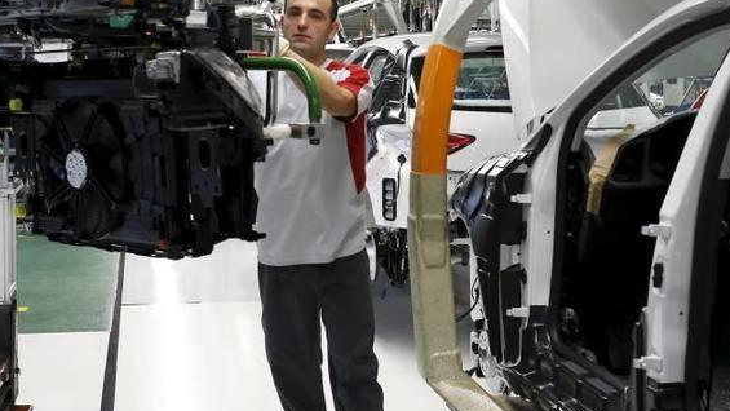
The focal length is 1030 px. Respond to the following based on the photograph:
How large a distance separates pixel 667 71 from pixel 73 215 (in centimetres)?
358

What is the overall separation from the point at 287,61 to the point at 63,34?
24.9 inches

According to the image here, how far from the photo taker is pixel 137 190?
2728mm

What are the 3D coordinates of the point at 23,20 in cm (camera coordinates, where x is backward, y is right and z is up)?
(-271, -91, 49)

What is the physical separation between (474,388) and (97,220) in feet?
4.93

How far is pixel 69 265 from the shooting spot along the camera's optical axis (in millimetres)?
8621

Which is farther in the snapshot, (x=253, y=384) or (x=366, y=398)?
(x=253, y=384)

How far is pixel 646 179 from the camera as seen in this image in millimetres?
3399

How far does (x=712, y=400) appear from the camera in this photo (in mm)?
3250

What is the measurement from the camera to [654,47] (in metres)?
2.90

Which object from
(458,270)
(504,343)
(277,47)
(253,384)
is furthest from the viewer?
(458,270)

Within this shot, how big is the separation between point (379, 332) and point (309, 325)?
8.39 ft

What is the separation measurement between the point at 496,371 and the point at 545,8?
1683 mm

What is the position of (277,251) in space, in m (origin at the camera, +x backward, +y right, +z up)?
(-3.59, -0.31, -0.16)

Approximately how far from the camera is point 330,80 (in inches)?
126

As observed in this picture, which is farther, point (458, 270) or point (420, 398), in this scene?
point (458, 270)

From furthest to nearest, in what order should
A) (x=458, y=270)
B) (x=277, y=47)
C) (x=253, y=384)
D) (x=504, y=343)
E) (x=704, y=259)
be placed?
(x=458, y=270)
(x=253, y=384)
(x=277, y=47)
(x=504, y=343)
(x=704, y=259)

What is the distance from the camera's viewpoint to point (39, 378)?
5279 millimetres

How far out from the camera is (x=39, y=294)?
7462 millimetres

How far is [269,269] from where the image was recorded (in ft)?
12.1

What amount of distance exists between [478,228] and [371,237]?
3.16 metres

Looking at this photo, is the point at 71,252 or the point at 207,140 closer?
the point at 207,140

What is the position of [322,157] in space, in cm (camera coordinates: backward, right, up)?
(-359, -15, 17)
